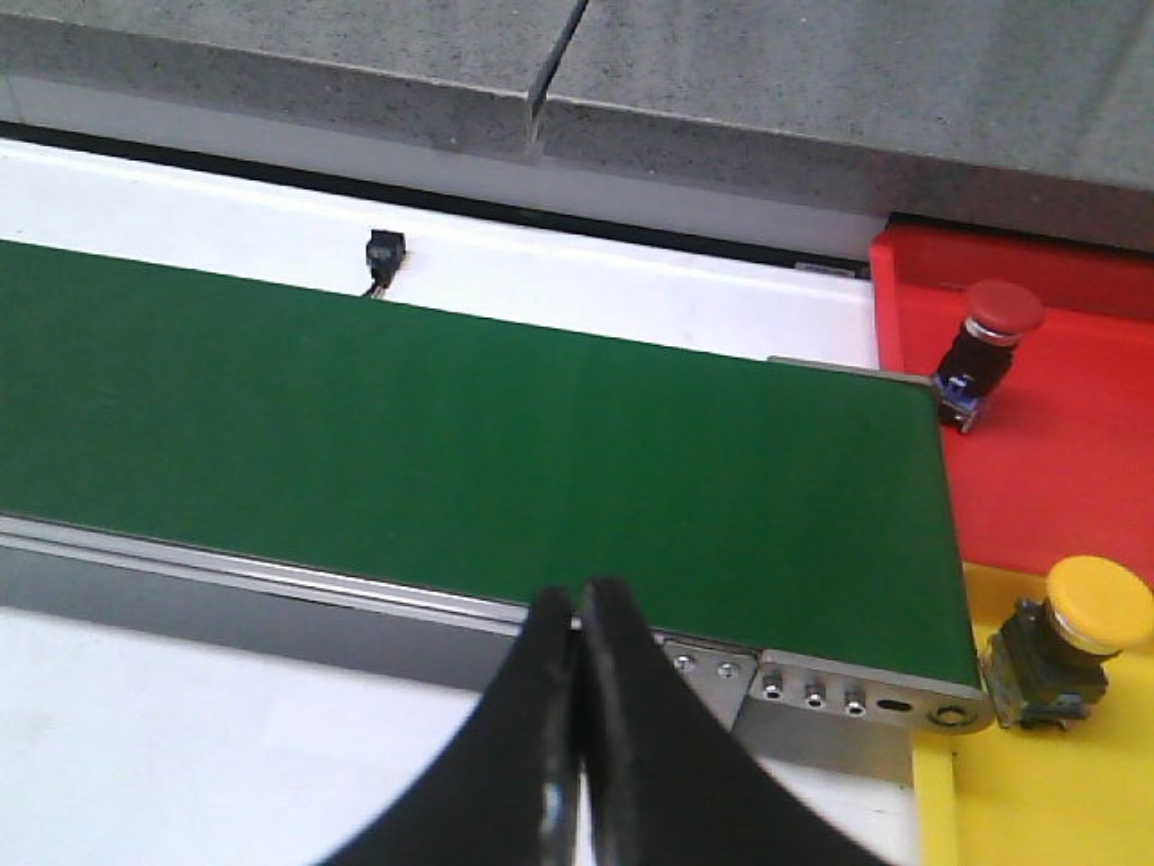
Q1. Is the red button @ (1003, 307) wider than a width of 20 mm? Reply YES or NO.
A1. YES

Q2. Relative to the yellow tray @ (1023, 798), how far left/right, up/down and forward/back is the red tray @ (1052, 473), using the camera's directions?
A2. right: 75 mm, up: 118 mm, forward: 120 mm

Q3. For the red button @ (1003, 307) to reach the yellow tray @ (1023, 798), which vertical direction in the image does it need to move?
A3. down

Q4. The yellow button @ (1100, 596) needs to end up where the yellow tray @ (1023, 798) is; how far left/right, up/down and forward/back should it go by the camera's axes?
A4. left: 16 mm, down: 83 mm, forward: 23 mm

